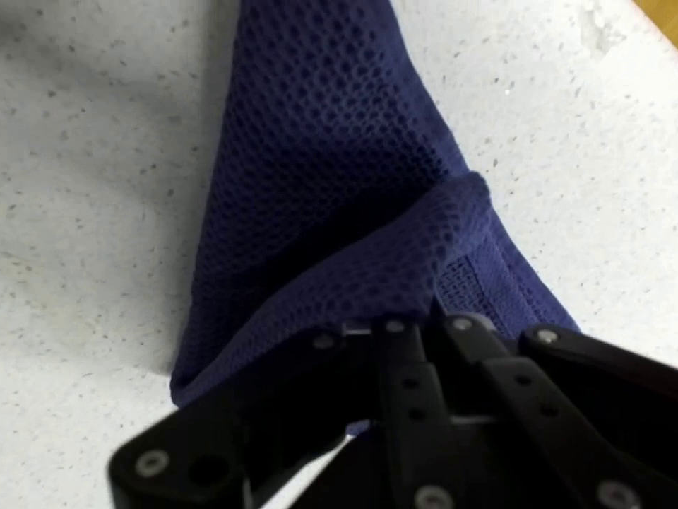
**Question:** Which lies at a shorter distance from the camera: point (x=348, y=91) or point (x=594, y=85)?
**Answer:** point (x=348, y=91)

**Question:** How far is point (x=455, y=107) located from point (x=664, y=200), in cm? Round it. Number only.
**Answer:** 13

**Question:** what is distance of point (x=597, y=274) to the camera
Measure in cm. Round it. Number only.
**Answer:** 29

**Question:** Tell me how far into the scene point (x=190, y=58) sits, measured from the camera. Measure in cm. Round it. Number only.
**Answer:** 17

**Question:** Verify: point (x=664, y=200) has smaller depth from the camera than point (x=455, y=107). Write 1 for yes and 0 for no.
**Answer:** 0

